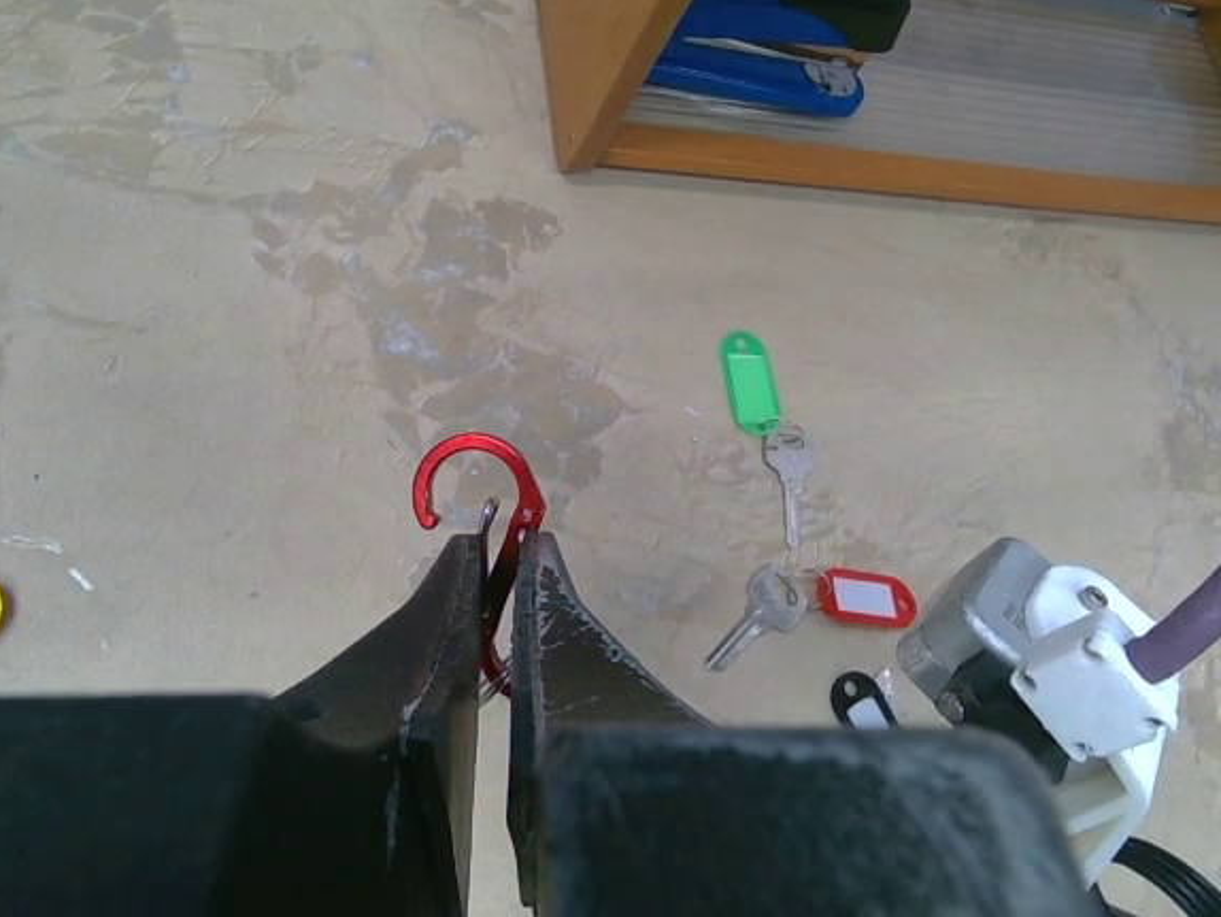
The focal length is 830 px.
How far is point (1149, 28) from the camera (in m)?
0.540
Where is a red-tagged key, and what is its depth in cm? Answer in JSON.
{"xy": [854, 596], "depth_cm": 33.8}
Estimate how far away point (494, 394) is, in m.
0.327
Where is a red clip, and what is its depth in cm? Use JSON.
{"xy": [528, 513], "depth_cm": 14.6}
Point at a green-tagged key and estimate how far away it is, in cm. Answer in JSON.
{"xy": [756, 405], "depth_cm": 35.7}
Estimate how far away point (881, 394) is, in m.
0.383
